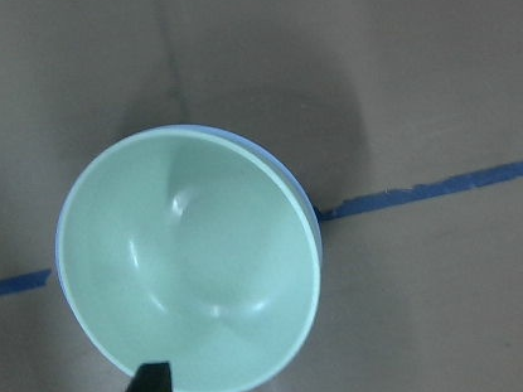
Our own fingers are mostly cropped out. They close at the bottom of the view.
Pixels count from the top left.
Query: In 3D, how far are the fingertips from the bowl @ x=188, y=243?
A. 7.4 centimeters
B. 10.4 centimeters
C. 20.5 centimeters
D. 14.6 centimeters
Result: C
